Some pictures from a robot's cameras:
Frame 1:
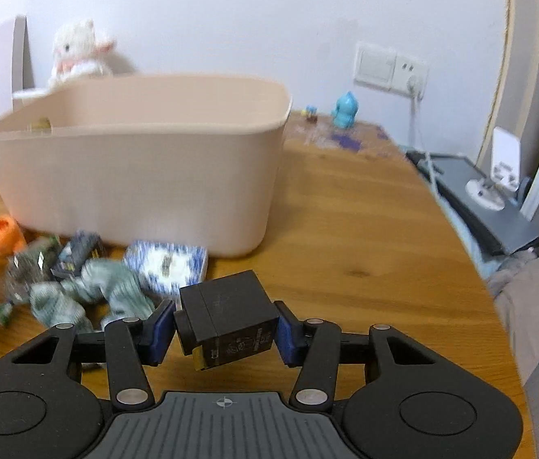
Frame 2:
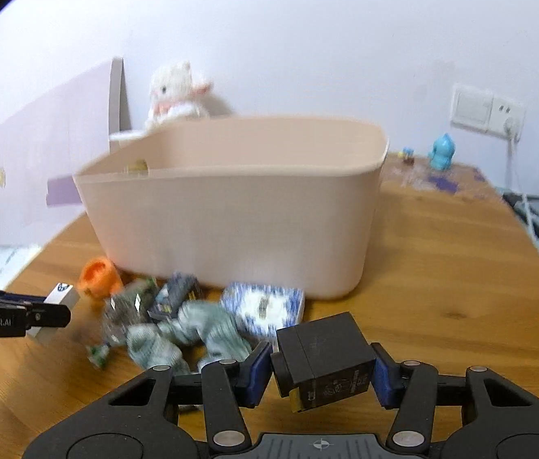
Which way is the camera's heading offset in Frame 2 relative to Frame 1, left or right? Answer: left
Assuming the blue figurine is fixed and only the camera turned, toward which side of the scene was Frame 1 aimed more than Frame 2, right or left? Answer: right
